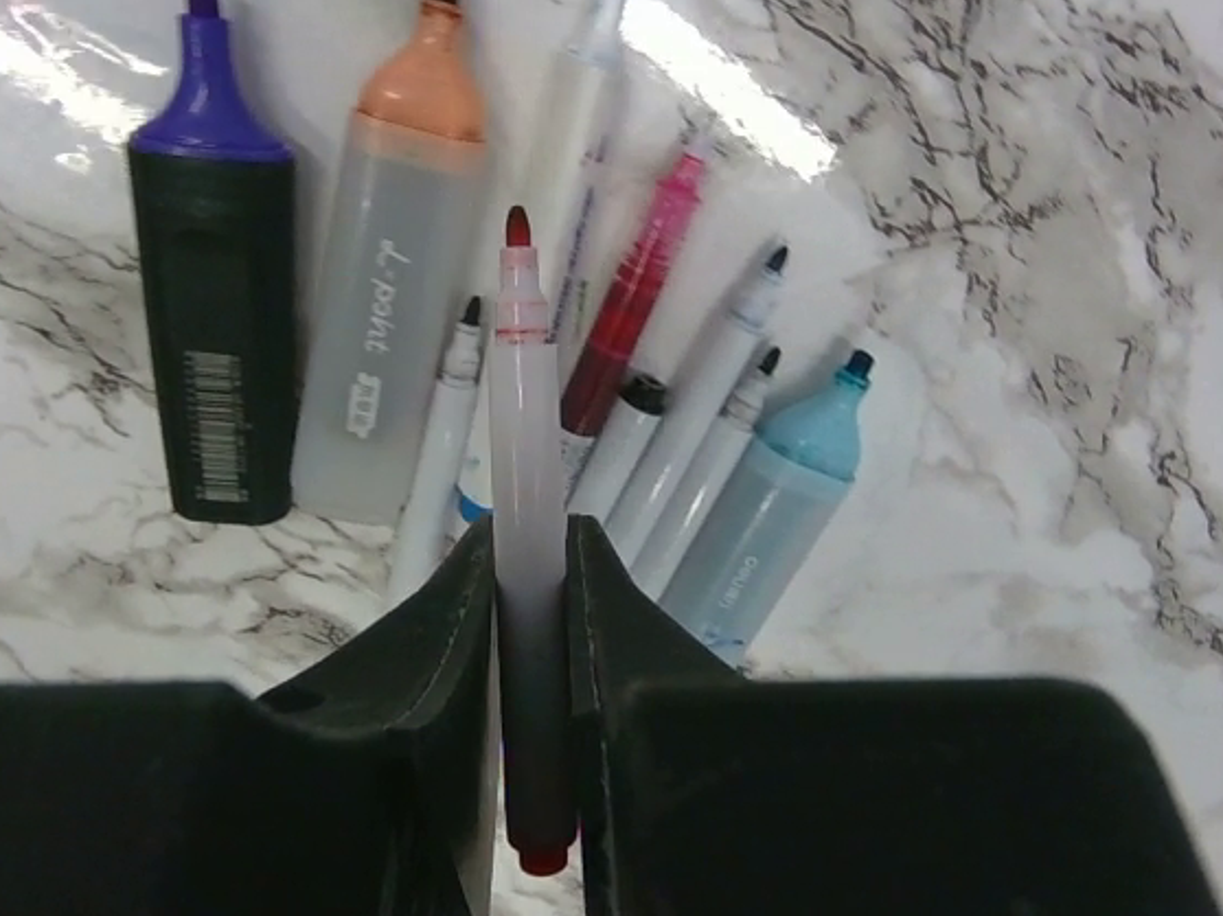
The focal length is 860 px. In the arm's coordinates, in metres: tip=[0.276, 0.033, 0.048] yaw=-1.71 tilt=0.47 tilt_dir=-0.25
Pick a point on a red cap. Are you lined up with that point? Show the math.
Red cap: pixel (551, 860)
Going straight down, the gripper lands at: (538, 534)
Offset right in the picture ≈ 0.000 m
Offset up in the picture ≈ -0.019 m
Picture right, in the arm's axes = (cos(yaw), sin(yaw)) = (cos(-1.71), sin(-1.71)) = (-0.139, -0.990)
Picture up, in the arm's axes = (-sin(yaw), cos(yaw)) = (0.990, -0.139)
Move = offset right * picture right + offset up * picture up = 0.000 * (-0.139, -0.990) + (-0.019) * (0.990, -0.139) = (-0.019, 0.003) m
New position = tip + move = (0.276, 0.033) + (-0.019, 0.003) = (0.257, 0.036) m
Distance to move = sqrt((-0.019)^2 + 0.003^2) = 0.019 m
Lined up (within 0.02 m)? 0.019 < 0.02, so yes
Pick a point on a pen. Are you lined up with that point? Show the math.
Pen: pixel (527, 465)
Going straight down, the gripper lands at: (538, 534)
Offset right in the picture ≈ -0.002 m
Offset up in the picture ≈ 0.026 m
Picture right, in the arm's axes = (cos(yaw), sin(yaw)) = (cos(-1.71), sin(-1.71)) = (-0.139, -0.990)
Picture up, in the arm's axes = (-sin(yaw), cos(yaw)) = (0.990, -0.139)
Move = offset right * picture right + offset up * picture up = -0.002 * (-0.139, -0.990) + 0.026 * (0.990, -0.139) = (0.026, -0.002) m
New position = tip + move = (0.276, 0.033) + (0.026, -0.002) = (0.302, 0.031) m
Distance to move = sqrt(0.026^2 + (-0.002)^2) = 0.026 m
Lined up (within 0.02 m)? 0.026 >= 0.02, so no
